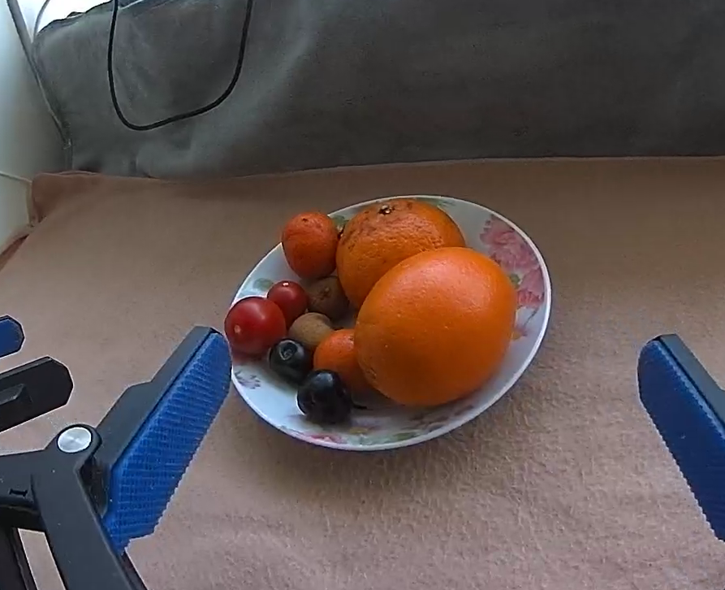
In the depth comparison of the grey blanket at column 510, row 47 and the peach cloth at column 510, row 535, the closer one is the peach cloth.
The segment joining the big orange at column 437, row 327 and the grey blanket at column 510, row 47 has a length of 20.2 cm.
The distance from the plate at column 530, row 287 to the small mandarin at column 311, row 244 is 12.4 cm.
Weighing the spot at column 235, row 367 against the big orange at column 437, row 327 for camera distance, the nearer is the big orange at column 437, row 327.
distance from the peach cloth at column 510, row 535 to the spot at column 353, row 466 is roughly 8.0 cm
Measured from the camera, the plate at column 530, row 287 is 25.0 cm away.
